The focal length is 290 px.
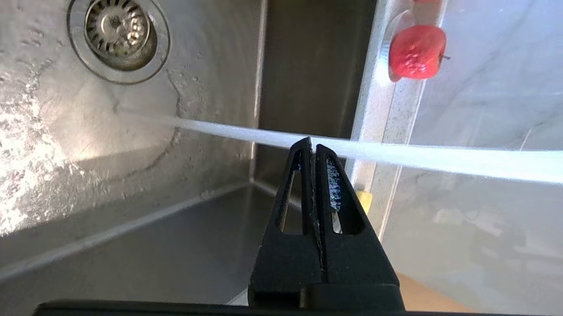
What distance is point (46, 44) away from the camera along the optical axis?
299mm

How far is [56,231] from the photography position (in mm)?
345

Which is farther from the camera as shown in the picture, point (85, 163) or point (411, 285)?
point (411, 285)

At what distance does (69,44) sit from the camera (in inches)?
12.48

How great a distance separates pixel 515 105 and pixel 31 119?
0.625 metres

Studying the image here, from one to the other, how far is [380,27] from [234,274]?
0.402 meters

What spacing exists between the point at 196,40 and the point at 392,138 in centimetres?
37.4

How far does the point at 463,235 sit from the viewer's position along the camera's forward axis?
0.503 m

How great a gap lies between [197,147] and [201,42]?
16.4 centimetres

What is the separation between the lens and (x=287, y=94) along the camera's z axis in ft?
1.688

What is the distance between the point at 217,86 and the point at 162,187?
189mm

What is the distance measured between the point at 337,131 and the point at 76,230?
0.392 metres

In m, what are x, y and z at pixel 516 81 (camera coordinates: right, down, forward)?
(0.344, -0.122, 0.418)

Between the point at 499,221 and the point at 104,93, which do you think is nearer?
the point at 104,93

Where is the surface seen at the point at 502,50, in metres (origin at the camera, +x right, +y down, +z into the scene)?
(0.325, -0.168, 0.419)

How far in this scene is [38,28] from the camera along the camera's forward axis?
0.291m

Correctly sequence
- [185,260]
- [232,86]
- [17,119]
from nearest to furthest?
[17,119], [185,260], [232,86]

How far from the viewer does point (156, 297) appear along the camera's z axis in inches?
13.07

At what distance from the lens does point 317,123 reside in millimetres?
488

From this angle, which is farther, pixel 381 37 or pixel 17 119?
pixel 381 37

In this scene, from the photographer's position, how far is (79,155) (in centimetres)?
34.5

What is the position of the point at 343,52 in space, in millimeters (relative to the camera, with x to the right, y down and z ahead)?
(96, -173, 443)

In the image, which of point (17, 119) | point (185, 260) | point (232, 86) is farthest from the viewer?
point (232, 86)
